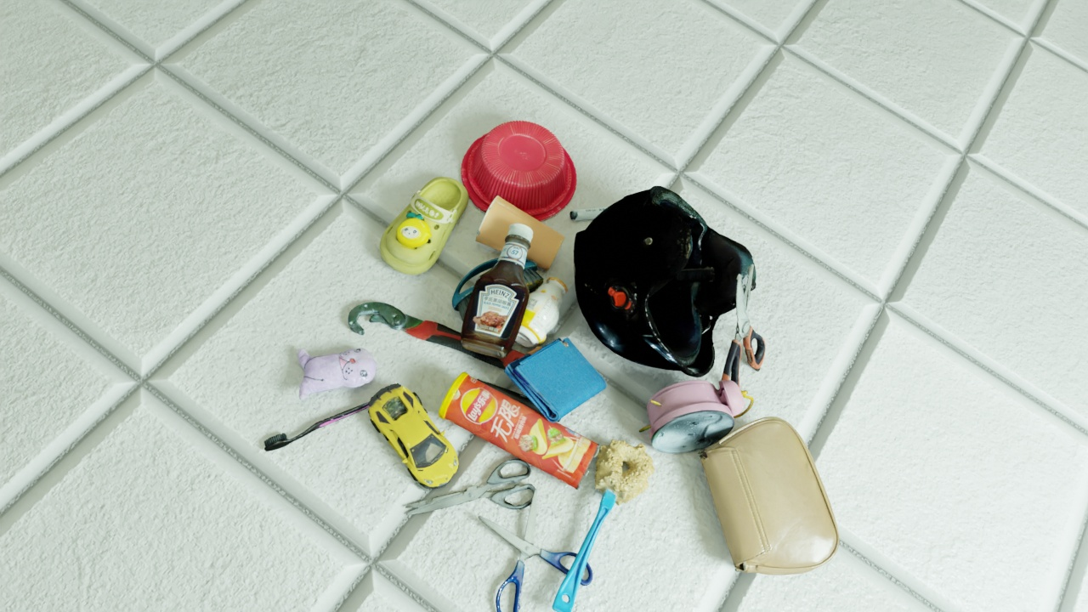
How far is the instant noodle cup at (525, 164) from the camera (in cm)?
126.4
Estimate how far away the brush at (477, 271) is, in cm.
116.4
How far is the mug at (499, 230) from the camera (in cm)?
120.0
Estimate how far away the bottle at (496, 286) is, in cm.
110.7
